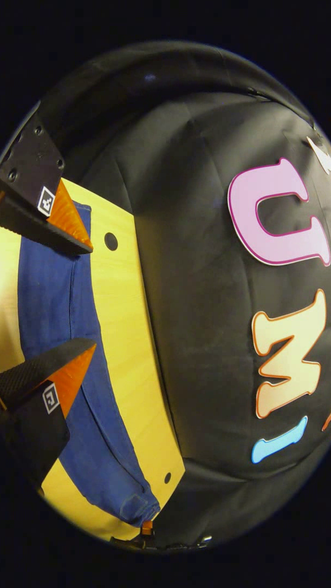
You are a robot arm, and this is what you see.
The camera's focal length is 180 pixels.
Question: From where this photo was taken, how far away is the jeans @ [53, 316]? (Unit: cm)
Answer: The jeans @ [53, 316] lie at roughly 24.8 centimetres from the camera.

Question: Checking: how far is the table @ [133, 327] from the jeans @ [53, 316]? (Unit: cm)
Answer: The Euclidean distance from the table @ [133, 327] to the jeans @ [53, 316] measures 26.3 centimetres.

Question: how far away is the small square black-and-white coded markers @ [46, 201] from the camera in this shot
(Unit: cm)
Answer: In camera coordinates, the small square black-and-white coded markers @ [46, 201] has a depth of 6.0 centimetres.

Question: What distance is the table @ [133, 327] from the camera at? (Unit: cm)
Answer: The scene depth at the table @ [133, 327] is 47.4 centimetres.

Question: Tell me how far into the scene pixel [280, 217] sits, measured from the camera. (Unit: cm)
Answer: The picture puts pixel [280, 217] at a depth of 29.4 centimetres.

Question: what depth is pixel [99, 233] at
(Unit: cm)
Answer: Pixel [99, 233] lies at roughly 40.9 centimetres from the camera.

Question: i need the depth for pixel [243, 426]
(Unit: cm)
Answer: Looking through the camera, pixel [243, 426] is about 38.2 centimetres away.

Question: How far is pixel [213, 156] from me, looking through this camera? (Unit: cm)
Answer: The estimated depth of pixel [213, 156] from the camera is 36.2 centimetres.

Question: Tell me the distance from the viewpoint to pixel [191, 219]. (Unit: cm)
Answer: The camera is separated from pixel [191, 219] by 42.8 centimetres.

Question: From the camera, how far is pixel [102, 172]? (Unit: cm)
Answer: Along the camera's viewing axis, pixel [102, 172] is 58.9 centimetres out.

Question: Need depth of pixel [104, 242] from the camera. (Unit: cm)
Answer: In this image, the depth of pixel [104, 242] is roughly 42.2 centimetres.

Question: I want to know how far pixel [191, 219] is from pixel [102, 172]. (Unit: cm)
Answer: The vector from pixel [191, 219] to pixel [102, 172] has a length of 54.6 centimetres.

